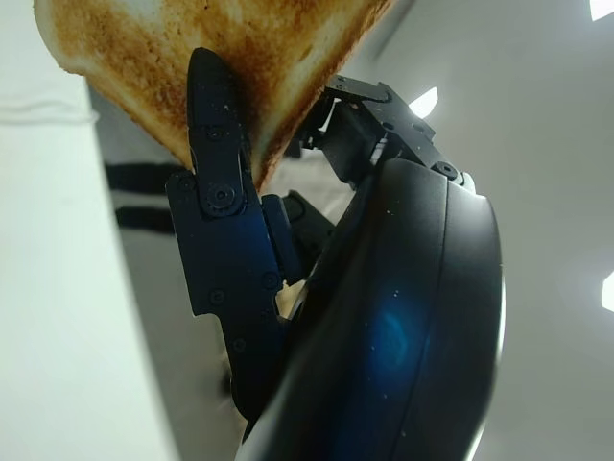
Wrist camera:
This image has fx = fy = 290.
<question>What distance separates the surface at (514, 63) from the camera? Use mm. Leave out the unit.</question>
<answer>2719</answer>
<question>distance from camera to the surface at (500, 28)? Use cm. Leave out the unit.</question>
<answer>282.1</answer>
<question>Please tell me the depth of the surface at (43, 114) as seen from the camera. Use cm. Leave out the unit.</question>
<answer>38.3</answer>
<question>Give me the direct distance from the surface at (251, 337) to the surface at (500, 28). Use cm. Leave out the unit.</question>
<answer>396.6</answer>
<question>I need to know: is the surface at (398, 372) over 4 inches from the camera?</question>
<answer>No.</answer>
